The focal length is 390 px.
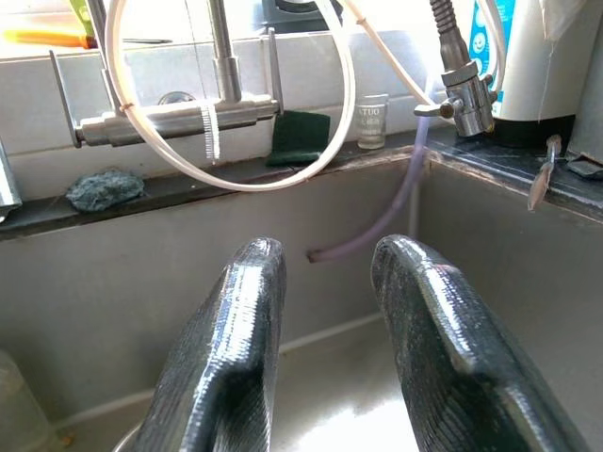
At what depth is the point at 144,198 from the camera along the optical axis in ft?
1.14

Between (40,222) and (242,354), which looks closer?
(242,354)

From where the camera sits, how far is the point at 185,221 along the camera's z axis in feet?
1.21

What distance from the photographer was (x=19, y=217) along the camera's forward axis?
1.088 ft

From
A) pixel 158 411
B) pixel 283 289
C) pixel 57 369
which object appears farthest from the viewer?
pixel 57 369

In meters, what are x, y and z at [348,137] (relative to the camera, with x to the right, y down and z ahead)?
(0.052, -0.108, 0.453)

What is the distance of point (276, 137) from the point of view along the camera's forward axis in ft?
1.39

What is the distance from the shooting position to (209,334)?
60mm

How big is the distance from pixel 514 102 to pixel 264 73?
255mm

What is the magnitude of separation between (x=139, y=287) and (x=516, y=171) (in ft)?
1.24

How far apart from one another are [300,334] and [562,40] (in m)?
0.41

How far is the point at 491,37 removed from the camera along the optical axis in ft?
1.06

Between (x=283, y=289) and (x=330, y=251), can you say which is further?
(x=330, y=251)

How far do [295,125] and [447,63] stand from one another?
190 mm

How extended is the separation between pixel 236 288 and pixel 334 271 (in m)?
0.39

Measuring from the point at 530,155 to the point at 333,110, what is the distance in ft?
0.69

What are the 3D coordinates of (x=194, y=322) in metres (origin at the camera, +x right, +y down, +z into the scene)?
(-0.020, 0.017, 0.068)

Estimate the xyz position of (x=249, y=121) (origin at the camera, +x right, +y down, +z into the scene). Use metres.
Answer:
(-0.055, -0.102, 0.366)

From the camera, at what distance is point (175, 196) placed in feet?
1.16

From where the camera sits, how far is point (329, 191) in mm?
414

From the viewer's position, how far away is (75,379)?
39.0cm

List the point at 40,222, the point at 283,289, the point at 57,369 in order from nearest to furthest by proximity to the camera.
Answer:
the point at 283,289
the point at 40,222
the point at 57,369
